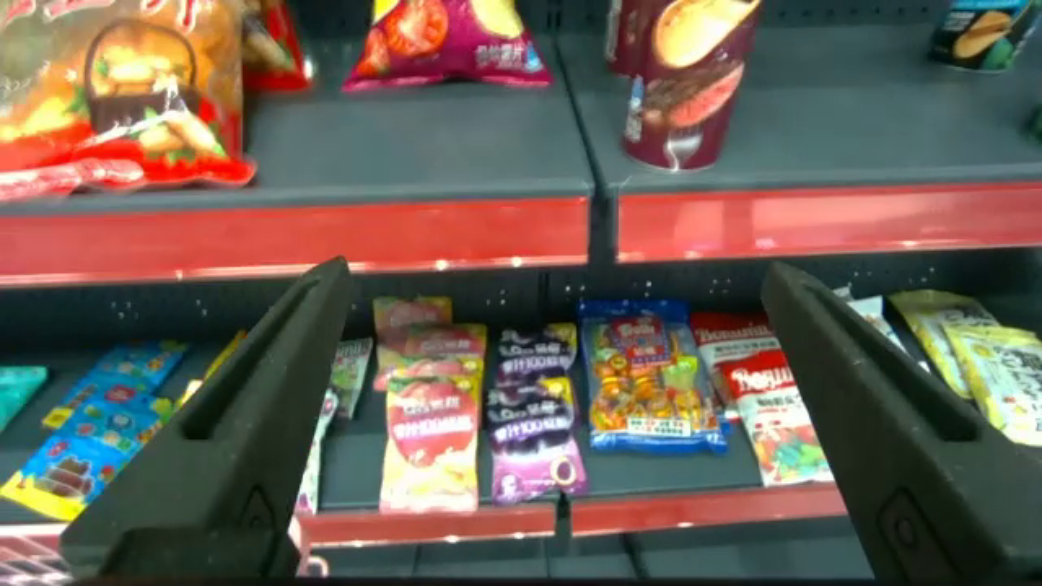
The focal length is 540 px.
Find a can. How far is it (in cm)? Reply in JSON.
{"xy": [696, 34], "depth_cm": 28.1}
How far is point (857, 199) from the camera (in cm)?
31.9
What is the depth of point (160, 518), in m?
0.064
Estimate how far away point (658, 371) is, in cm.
68.1
